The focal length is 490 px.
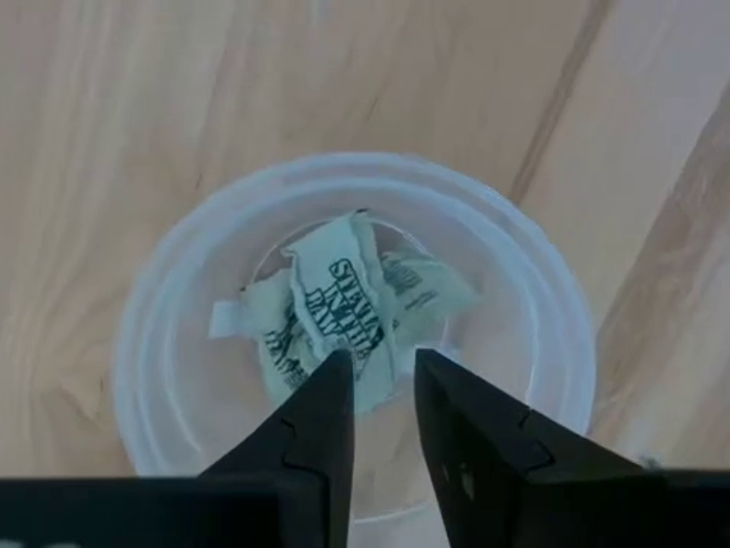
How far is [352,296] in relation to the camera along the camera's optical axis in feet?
0.42

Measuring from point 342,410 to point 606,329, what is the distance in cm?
12.0

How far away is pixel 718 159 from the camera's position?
154mm

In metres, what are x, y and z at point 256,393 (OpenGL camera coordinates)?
(-0.034, -0.037, -0.152)

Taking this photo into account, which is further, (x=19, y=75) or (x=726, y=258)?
(x=726, y=258)

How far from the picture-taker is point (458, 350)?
158 millimetres

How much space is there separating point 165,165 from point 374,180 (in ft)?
0.20

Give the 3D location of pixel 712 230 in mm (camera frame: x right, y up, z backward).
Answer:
(108, 13, -159)

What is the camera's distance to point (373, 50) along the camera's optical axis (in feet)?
0.45

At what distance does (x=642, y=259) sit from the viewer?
160 millimetres

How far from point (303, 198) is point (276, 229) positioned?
0.041ft

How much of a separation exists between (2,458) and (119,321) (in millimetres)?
69

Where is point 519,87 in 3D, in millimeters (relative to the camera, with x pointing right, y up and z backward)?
(44, 53, -144)

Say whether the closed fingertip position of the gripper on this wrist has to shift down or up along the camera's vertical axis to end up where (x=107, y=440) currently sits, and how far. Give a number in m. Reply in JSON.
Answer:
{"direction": "down", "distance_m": 0.037}

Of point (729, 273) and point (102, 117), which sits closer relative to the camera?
point (102, 117)

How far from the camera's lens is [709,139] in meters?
0.15

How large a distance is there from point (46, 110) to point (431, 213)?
0.11 meters

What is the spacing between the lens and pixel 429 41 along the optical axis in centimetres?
13.9

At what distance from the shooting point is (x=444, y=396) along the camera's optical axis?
8.4 centimetres

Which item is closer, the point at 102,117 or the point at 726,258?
the point at 102,117

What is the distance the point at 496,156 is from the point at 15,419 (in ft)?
0.58

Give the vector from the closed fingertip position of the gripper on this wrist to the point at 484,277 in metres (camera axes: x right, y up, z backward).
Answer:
(0.033, 0.019, -0.043)

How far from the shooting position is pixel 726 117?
0.15 m

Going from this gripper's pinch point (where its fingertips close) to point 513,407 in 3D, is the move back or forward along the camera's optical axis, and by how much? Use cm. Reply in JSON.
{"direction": "back", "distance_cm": 3.2}

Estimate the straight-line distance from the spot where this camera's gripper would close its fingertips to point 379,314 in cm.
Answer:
2.2
